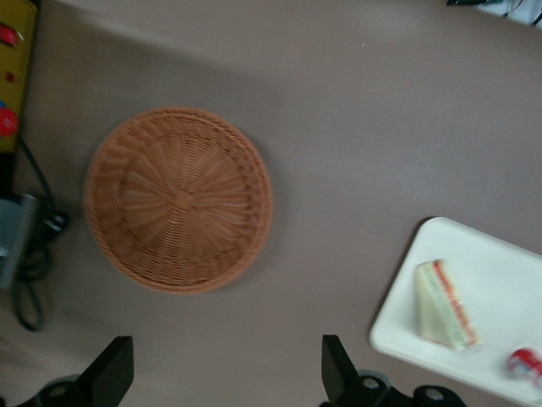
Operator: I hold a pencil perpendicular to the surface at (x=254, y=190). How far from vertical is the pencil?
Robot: 54°.
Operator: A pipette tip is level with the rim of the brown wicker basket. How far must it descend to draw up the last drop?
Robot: 4.1 cm.
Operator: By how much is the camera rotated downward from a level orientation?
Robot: 83°.
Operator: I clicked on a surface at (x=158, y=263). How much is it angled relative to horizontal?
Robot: 35°.
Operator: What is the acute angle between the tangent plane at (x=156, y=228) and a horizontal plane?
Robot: 2°.
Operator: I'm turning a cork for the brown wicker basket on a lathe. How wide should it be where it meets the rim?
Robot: 27.8 cm.
